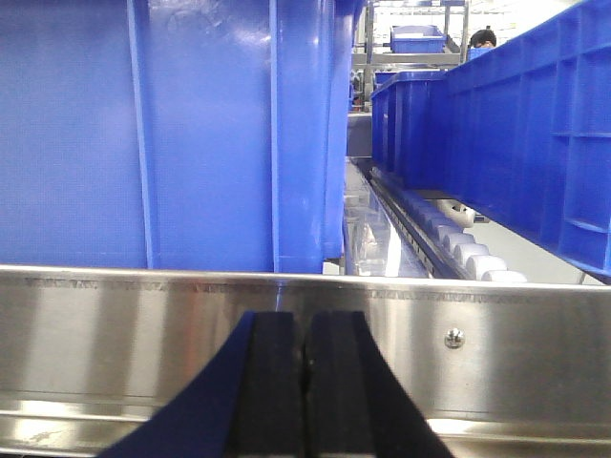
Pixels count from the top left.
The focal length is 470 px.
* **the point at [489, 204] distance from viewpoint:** 45.5 centimeters
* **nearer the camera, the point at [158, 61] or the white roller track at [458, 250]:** the point at [158, 61]
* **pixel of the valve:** not visible
